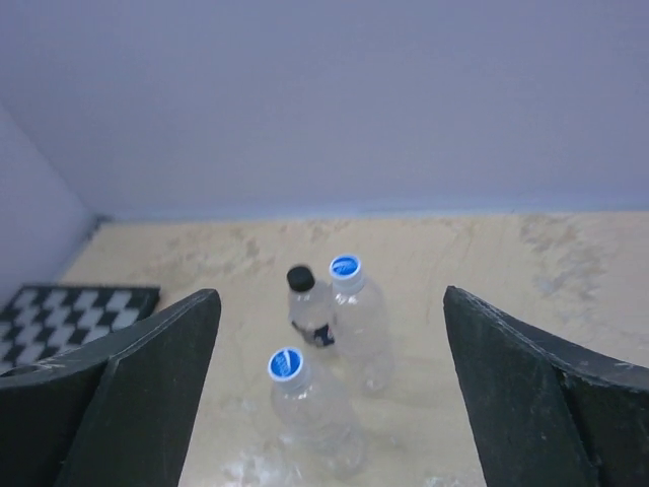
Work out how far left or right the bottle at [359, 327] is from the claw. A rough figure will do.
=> right by 3 cm
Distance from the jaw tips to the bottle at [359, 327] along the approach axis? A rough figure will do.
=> 11 cm
